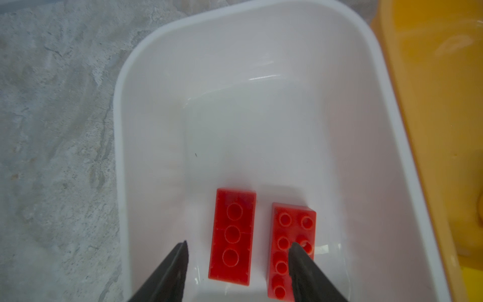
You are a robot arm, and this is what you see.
<question>The white container seen at <253, 97>: offset from the fingertips, in the hand frame?</question>
<answer>right 1.8 centimetres, then up 6.1 centimetres, then forward 10.7 centimetres</answer>
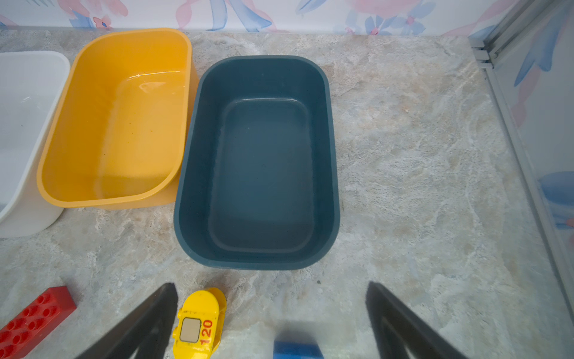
<question>The rounded yellow lego seen at <198, 331>: offset from the fingertips, in the hand frame?</question>
<answer>left 7.0 centimetres, then down 12.5 centimetres, then forward 5.2 centimetres</answer>
